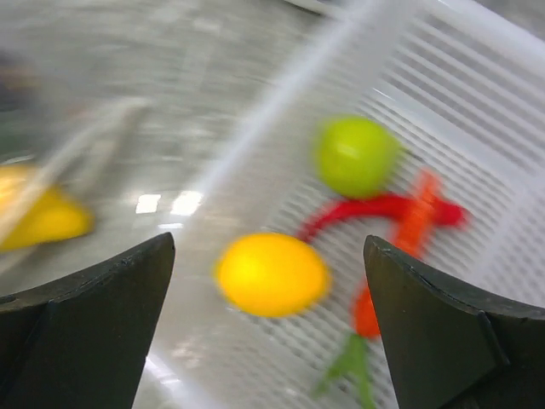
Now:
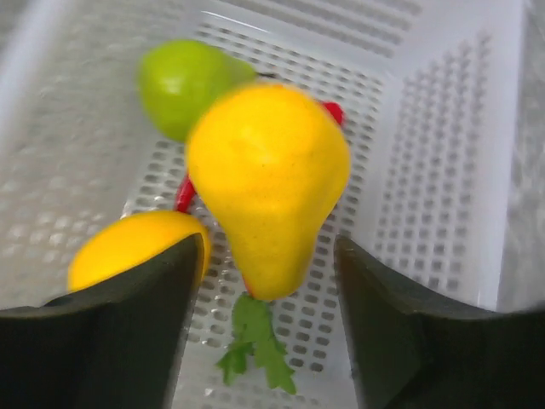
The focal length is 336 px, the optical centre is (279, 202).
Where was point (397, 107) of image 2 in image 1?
[524, 220]
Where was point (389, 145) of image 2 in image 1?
[507, 251]
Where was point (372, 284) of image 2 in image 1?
on the gripper
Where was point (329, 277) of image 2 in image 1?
hidden
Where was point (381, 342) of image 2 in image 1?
on the gripper
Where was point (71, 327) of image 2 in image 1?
on the gripper
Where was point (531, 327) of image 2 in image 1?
on the gripper
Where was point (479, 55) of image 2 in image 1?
out of view
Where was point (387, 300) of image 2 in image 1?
on the gripper
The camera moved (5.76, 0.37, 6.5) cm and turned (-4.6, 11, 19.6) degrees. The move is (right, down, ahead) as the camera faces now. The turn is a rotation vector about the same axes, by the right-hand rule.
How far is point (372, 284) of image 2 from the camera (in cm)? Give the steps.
Match in image 1: it moves with the camera, so can't triangulate
Estimated depth ≈ 9.2 cm
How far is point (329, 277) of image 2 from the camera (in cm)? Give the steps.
Match in image 1: hidden, so can't triangulate
Estimated depth ≈ 26.7 cm
